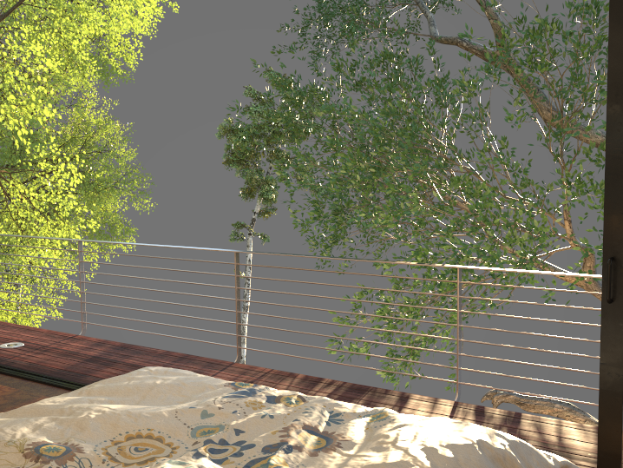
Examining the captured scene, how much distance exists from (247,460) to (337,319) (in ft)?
23.4

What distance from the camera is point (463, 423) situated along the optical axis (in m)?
2.18

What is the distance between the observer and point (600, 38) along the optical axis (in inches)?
245

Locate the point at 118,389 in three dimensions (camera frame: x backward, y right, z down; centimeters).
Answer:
(-262, -66, 53)

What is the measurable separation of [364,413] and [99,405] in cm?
83

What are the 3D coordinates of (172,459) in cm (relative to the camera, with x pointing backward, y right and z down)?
(-202, -37, 59)

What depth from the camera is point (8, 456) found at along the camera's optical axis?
6.57 ft

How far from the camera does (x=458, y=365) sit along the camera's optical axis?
4.33 meters

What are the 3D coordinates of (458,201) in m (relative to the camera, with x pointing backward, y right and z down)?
(-11.12, 2.15, -0.48)

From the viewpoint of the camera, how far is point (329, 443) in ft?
6.92

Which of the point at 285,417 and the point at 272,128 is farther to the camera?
the point at 272,128

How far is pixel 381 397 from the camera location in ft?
14.4

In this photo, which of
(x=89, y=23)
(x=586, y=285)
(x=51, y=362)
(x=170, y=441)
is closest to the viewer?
(x=170, y=441)

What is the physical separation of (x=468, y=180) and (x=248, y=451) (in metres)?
5.33

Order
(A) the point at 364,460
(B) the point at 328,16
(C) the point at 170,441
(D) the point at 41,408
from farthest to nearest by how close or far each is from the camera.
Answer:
(B) the point at 328,16
(D) the point at 41,408
(C) the point at 170,441
(A) the point at 364,460

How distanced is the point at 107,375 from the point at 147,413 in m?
2.84

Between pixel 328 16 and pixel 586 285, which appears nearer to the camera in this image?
pixel 586 285

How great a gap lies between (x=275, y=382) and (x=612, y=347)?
2419 mm

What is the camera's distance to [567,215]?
872 centimetres

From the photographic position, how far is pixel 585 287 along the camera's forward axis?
32.1 ft

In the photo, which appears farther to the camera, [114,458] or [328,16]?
[328,16]

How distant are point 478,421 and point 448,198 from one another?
745 cm

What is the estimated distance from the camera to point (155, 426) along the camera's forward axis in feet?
7.28
